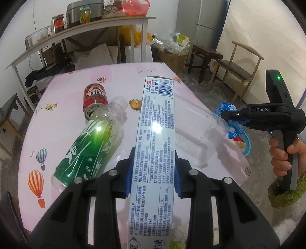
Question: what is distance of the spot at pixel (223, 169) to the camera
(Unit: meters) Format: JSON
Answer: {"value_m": 0.203}

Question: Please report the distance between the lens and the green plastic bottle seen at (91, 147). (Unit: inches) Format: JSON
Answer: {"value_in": 6.3}

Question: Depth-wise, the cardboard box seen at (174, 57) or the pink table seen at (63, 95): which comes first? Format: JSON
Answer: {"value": "pink table"}

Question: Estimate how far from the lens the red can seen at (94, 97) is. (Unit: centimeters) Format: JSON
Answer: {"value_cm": 23.2}

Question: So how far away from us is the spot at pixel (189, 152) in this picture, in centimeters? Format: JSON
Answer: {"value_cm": 23.0}

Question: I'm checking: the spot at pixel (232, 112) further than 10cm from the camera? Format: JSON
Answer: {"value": true}

